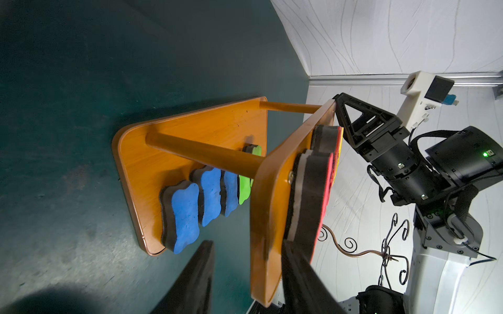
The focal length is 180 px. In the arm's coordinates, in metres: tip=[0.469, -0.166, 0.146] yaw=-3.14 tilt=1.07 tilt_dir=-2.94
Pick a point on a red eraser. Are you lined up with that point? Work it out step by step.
Red eraser: pixel (325, 189)
Where the gripper would land if it went straight down: (249, 251)
Error right in the picture ≈ 0.031 m
Error up in the picture ≈ 0.028 m
Picture right, in the arm's axes = (cos(yaw), sin(yaw)) = (cos(-3.14), sin(-3.14)) = (-1.000, -0.002)
Picture up, in the arm's axes = (-sin(yaw), cos(yaw)) = (0.002, -1.000)
Move = error right * picture right + error up * picture up = 0.031 * (-1.000, -0.002) + 0.028 * (0.002, -1.000) = (-0.031, -0.028) m
New position = tip + move = (0.469, -0.166) + (-0.031, -0.028) = (0.438, -0.194) m
Distance to move = sqrt((-0.031)^2 + (-0.028)^2) = 0.042 m
Lined up (within 0.02 m)? 0.042 >= 0.02, so no
